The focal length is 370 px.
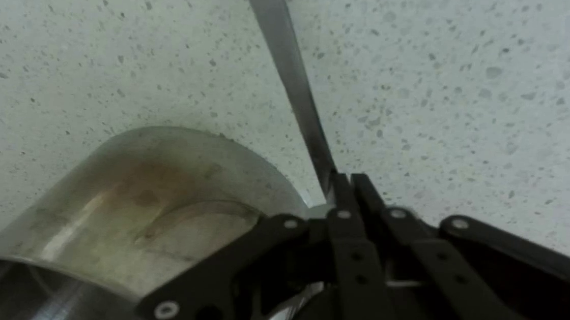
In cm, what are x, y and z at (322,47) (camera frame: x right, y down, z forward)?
(1.6, -4.8, 16.0)

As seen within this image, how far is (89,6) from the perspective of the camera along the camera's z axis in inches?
7.03

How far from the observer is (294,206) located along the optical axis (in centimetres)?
19.9

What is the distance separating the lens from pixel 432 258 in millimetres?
97

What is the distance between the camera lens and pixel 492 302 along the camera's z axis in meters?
0.079

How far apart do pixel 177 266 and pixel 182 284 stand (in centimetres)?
4.6

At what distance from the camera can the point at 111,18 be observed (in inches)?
7.06

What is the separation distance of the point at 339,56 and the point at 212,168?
77 mm

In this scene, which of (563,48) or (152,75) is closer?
(563,48)

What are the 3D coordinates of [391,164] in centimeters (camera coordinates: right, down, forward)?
(5.2, 0.2, 18.6)

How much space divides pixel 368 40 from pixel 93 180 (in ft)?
0.434

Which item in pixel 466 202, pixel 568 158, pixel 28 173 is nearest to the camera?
pixel 568 158

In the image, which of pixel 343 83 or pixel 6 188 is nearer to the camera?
pixel 343 83

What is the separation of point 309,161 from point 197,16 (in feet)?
0.295

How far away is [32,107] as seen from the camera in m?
0.233

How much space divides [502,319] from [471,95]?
105 mm

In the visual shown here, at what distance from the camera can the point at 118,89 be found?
0.205 m

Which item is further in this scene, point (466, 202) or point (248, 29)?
point (466, 202)

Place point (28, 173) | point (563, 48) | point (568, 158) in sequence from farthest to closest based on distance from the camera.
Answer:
1. point (28, 173)
2. point (568, 158)
3. point (563, 48)

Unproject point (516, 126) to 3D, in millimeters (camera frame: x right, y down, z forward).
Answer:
(97, -14, 158)

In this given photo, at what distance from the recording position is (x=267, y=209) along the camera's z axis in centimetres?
17.8

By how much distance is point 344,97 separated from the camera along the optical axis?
0.171m

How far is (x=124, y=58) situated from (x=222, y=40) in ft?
0.191
